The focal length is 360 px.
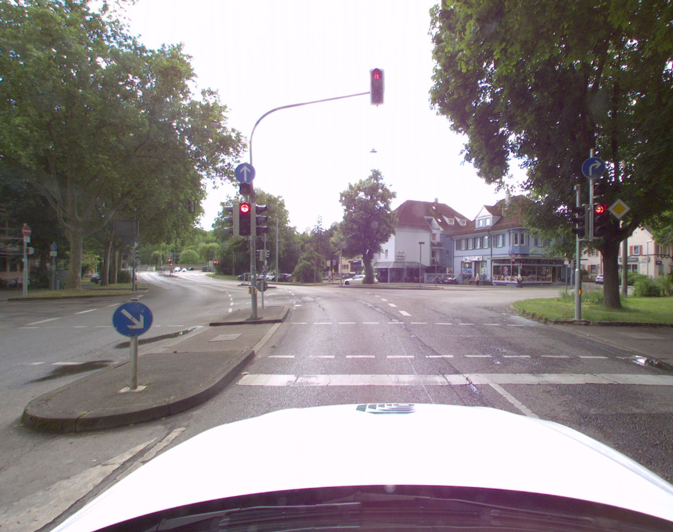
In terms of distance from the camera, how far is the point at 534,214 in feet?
47.3

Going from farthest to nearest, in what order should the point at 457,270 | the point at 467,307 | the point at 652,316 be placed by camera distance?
the point at 457,270, the point at 467,307, the point at 652,316

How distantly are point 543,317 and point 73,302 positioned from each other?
75.8ft

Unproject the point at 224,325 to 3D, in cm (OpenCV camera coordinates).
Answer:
(-311, 168, 1071)

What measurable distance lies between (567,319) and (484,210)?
1607 inches

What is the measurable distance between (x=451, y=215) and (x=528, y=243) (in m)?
22.9

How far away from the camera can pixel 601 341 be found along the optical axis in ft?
23.2

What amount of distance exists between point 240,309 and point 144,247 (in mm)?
53708

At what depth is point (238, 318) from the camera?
1137 cm

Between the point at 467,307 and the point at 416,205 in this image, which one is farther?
the point at 416,205

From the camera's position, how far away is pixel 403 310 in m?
13.6

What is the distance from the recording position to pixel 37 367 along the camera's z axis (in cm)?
661

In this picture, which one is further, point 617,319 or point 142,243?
point 142,243

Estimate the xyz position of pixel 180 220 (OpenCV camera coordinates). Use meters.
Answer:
(-14.80, -4.35, 37.03)

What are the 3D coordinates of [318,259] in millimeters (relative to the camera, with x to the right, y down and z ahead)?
(-1795, -731, 41350)

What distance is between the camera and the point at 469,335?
809 centimetres

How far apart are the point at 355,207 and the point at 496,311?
24150mm

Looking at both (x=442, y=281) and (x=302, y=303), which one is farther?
(x=442, y=281)

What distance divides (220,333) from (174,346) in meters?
1.39

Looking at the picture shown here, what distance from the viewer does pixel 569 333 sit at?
8237mm

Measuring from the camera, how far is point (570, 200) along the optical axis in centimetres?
1161

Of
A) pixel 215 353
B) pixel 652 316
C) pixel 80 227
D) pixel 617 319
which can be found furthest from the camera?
pixel 80 227

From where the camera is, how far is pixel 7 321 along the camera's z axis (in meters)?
13.8
